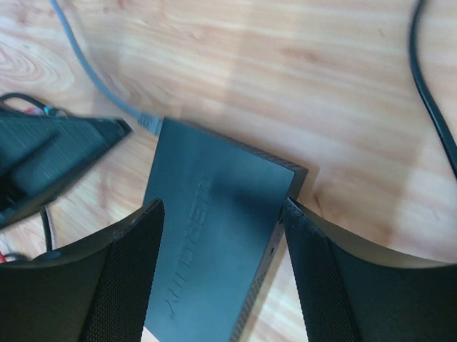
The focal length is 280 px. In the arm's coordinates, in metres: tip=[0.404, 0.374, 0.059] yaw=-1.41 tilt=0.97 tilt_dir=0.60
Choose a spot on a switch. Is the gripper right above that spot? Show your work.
Switch: at (214, 235)
Going straight down, the gripper lands at: (236, 204)
Gap right in the picture ≈ -0.017 m
Gap up in the picture ≈ -0.021 m
Picture right, in the arm's axes = (cos(yaw), sin(yaw)) = (cos(-1.41), sin(-1.41)) = (0.160, -0.987)
Picture up, in the arm's axes = (-sin(yaw), cos(yaw)) = (0.987, 0.160)
Move = gap right × picture right + gap up × picture up = -0.017 × (0.160, -0.987) + (-0.021) × (0.987, 0.160) = (-0.023, 0.013) m
Goal = tip + move = (0.404, 0.374) + (-0.023, 0.013) = (0.381, 0.387) m
Distance to move = √((-0.023)² + 0.013²) = 0.026 m
Lined up (within 0.02 m)? 0.026 ≥ 0.02, so no
